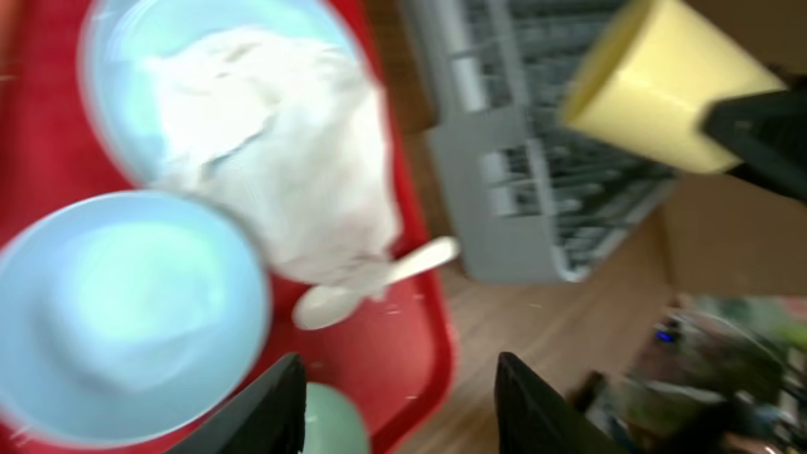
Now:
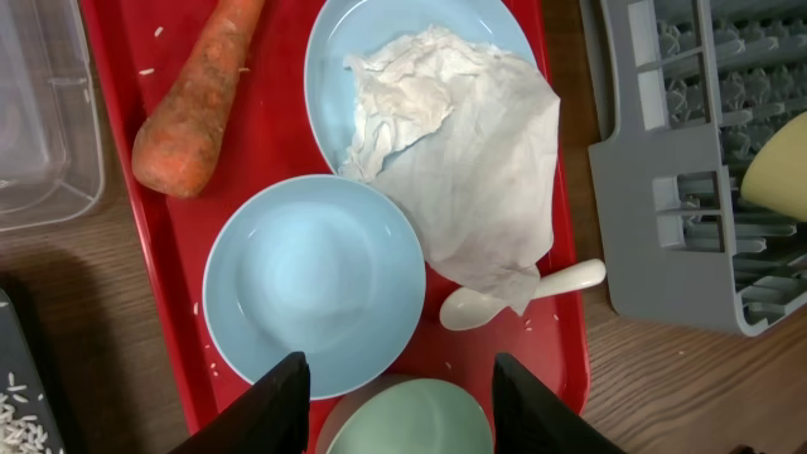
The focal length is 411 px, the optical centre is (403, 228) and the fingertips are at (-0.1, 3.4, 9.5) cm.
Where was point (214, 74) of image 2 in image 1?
out of view
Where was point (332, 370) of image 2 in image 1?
[176, 399]
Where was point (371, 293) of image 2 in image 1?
[211, 310]
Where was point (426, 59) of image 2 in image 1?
[242, 59]
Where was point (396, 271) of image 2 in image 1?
[231, 285]
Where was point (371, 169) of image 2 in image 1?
[195, 178]
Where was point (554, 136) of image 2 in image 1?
[378, 127]
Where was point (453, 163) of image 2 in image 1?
[285, 162]
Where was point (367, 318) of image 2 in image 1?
[210, 337]
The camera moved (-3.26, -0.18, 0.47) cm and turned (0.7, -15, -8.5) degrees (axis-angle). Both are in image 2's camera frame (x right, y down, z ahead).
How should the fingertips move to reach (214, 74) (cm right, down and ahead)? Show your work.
In image 1: out of view, so can't triangulate
Depth by eye ≈ 21.0 cm
Right of the camera ≈ -9.8 cm
Down from the camera ≈ -8.0 cm
From the fingertips = (right, down, depth) - fingertips = (-9.8, -8.0, 21.0) - (-0.1, 3.4, 9.5) = (-9.7, -11.4, 11.5) cm
Between the fingers? no
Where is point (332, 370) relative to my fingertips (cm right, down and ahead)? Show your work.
In image 1: (176, 399)
Lens distortion: small
Corrected for the turn = (176, 399) rotated by (-0.7, 15, 8.5) degrees = (280, 362)
Parallax in x = 280 - 332 = -52 px
Pixels from centre = 280 - 403 = -123 px
Depth = (focal length × move right - pixels from centre × move ahead) / parallax = (411 × (-3.26) - (-123) × 0.47) / (-52) = (-1339.86 - (-57.81)) / (-52) = -1282.05 / (-52) = 24.7 cm
Right of the camera = (x - centre x) × depth / focal length = (332 - 403) × 24.7 / 411 = -4.3 cm
Down from the camera = (y - centre y) × depth / focal length = (370 - 228) × 24.7 / 411 = 8.5 cm
From the fingertips = (right, down, depth) - fingertips = (-4.3, 8.5, 24.7) - (-0.1, 3.4, 9.5) = (-4.2, 5.1, 15.2) cm
Between the fingers? no
